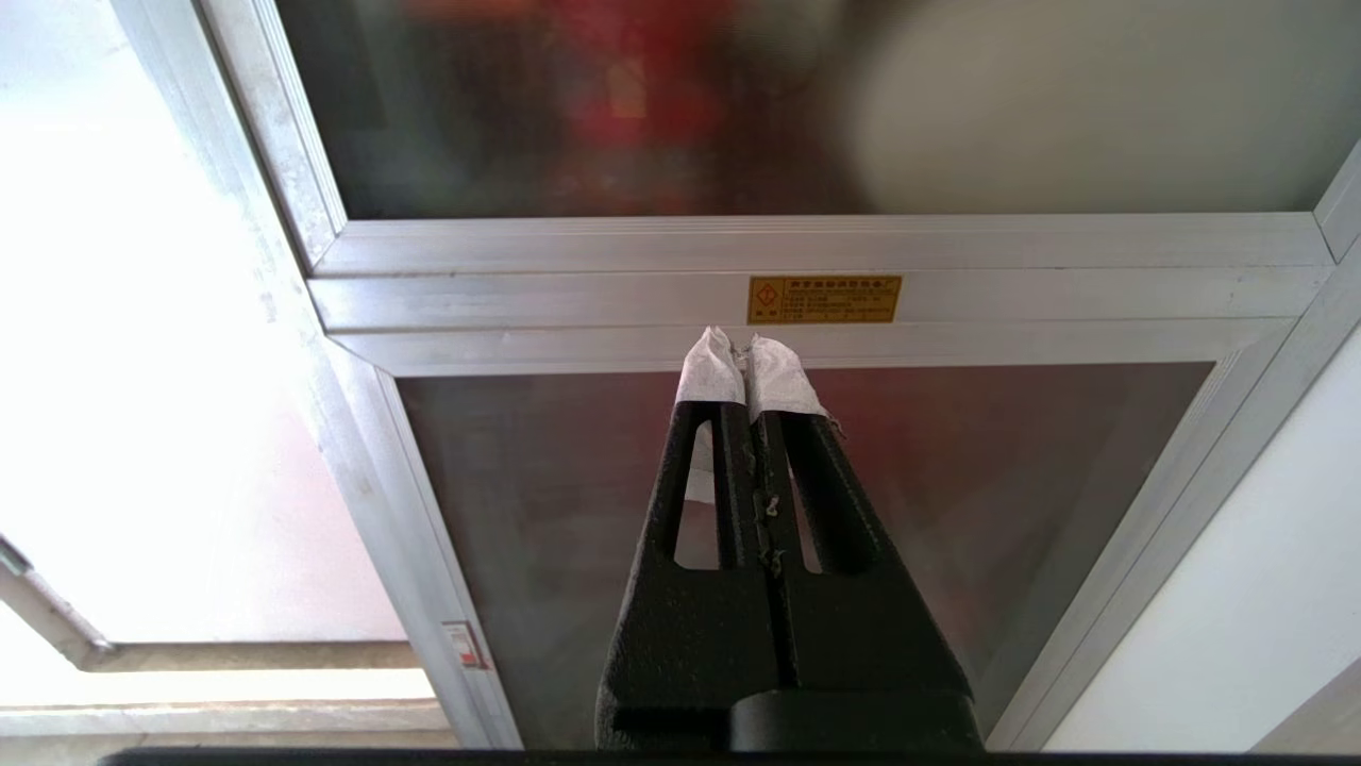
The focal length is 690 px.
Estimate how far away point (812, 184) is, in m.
0.360
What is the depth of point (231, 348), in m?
0.658
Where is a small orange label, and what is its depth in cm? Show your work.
Location: (824, 299)
Edge pixels: (748, 300), (899, 300)
Apparent span = 899 - 748 = 151 px
Physical span ≈ 8.7 cm
Distance from the camera = focal length × physical span / apparent span = 690 × 8.7 / 151 = 39.8 cm
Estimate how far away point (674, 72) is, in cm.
32.3
